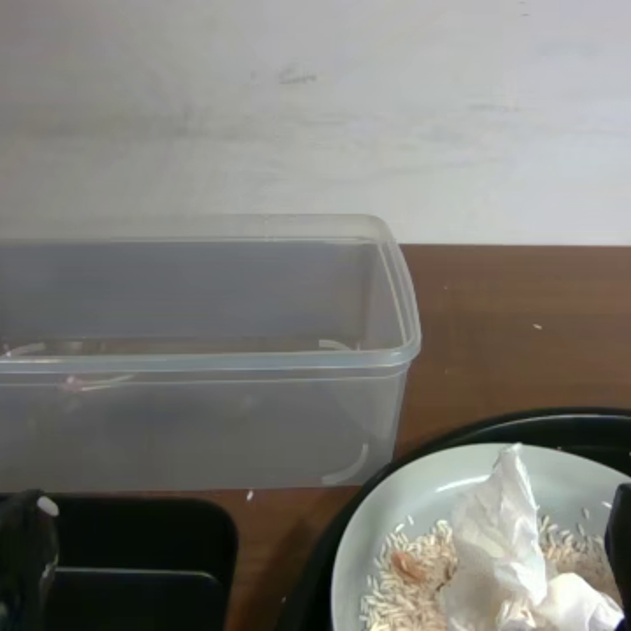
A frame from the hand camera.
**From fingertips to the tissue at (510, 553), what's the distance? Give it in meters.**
0.154 m

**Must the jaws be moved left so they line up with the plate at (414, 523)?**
Nope

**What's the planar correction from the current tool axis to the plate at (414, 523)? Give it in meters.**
0.041 m to the right / 0.151 m down

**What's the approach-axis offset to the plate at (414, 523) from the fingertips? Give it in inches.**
5.7 in

